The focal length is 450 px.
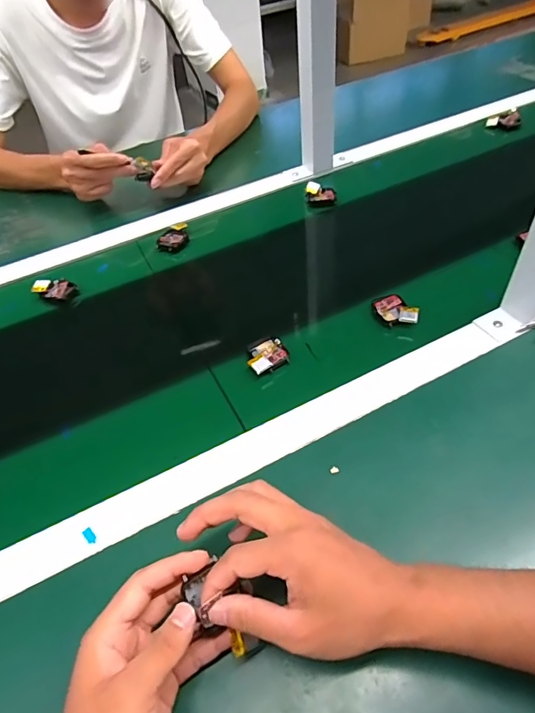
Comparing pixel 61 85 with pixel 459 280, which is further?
pixel 61 85

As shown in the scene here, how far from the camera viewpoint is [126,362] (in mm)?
1178

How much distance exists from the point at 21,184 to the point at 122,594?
0.757 m

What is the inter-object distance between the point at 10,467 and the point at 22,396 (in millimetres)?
492

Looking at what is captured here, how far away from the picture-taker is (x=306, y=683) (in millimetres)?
305

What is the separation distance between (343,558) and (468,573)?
8.7 centimetres

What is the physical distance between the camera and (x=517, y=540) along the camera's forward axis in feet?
1.168

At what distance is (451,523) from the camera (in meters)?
0.367

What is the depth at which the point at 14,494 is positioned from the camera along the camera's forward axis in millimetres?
691

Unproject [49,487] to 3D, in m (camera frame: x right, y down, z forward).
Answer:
(-0.351, 0.211, 0.732)

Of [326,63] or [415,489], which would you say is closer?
[415,489]

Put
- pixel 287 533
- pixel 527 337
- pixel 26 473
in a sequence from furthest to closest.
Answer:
1. pixel 26 473
2. pixel 527 337
3. pixel 287 533

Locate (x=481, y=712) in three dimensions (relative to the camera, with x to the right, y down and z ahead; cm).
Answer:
(13.5, 22.4, 28.6)

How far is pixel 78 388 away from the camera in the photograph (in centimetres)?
118.8

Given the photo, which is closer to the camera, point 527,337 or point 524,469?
point 524,469

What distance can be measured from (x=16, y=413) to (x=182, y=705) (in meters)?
0.997

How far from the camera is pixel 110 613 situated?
0.279 meters

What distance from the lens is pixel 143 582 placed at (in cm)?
28.9

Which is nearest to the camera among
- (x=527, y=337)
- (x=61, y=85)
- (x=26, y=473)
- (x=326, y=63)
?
(x=527, y=337)

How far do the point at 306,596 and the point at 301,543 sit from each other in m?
0.029

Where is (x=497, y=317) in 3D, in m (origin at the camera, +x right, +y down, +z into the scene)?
(0.256, -0.043, 0.507)

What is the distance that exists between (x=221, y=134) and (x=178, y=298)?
373 millimetres

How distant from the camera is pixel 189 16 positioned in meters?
0.823
